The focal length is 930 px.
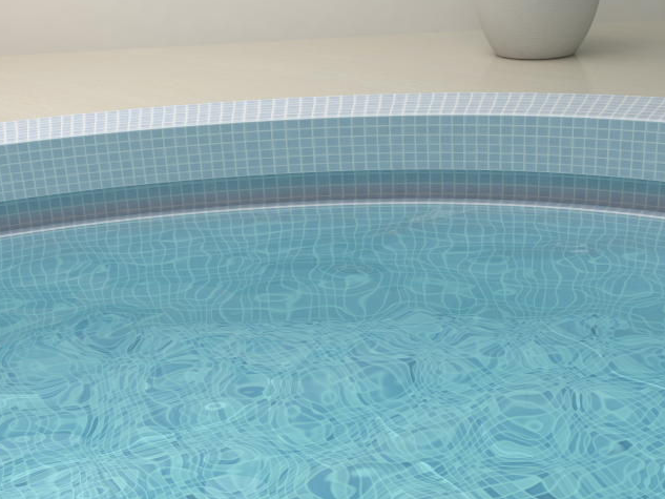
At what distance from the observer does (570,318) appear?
8.10 ft

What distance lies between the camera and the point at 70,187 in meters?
3.29

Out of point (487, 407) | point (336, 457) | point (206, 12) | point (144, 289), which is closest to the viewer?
point (336, 457)

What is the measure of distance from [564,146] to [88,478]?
6.57 ft

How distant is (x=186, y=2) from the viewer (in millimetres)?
5473

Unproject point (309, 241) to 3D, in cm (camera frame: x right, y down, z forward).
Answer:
(-8, -3, 310)

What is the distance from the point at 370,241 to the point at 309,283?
15.0 inches

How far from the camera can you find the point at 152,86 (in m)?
4.41

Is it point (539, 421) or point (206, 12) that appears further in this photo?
point (206, 12)

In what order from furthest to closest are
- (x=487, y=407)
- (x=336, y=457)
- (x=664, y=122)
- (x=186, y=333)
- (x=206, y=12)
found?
(x=206, y=12) → (x=664, y=122) → (x=186, y=333) → (x=487, y=407) → (x=336, y=457)

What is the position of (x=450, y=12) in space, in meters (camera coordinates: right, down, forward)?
(0.70, -1.42, 5.54)

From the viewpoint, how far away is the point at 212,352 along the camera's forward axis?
2.39 m

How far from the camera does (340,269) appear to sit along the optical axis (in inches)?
113

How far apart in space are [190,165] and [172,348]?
42.8 inches

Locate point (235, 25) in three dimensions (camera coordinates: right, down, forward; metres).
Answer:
(-0.58, -1.34, 5.53)

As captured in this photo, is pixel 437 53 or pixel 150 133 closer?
pixel 150 133

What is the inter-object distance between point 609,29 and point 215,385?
3952mm

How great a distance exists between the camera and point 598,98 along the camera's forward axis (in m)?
3.37

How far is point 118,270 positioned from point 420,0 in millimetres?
3228

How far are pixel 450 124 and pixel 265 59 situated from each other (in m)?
1.96

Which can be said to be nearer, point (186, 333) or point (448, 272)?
point (186, 333)

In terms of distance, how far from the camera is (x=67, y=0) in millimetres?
5449

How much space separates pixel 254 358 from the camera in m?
2.34
